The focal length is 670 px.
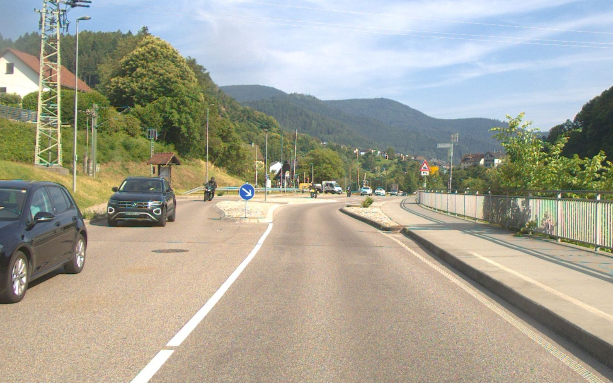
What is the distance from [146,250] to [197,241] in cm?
237

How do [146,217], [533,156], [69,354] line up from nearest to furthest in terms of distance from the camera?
1. [69,354]
2. [533,156]
3. [146,217]

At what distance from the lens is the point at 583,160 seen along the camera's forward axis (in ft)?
57.1

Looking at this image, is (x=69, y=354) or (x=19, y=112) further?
(x=19, y=112)

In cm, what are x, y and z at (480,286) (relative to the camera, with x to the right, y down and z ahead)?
(267, 139, 1015)

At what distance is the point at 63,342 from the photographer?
6360 mm

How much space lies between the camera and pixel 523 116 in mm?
19085

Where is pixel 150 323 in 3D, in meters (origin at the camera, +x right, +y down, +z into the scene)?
(-1.66, 1.34, 7.23)

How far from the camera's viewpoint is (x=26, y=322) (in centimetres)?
736

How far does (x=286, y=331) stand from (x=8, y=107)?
79.3 m

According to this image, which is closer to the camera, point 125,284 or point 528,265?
point 125,284

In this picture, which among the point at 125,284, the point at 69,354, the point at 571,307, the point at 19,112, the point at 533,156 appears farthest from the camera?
the point at 19,112

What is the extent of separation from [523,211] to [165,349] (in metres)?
14.9

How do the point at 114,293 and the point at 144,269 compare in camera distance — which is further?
the point at 144,269

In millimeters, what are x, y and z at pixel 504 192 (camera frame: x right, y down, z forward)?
(6405, 41, 21382)

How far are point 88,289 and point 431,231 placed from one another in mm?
12252

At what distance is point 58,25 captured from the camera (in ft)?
125

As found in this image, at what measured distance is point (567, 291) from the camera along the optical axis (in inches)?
332

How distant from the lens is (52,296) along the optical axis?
893 cm

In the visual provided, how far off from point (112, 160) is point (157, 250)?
64.5m

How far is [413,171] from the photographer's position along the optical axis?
51579 millimetres

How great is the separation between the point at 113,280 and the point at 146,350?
14.4 feet

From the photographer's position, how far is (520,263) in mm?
11422
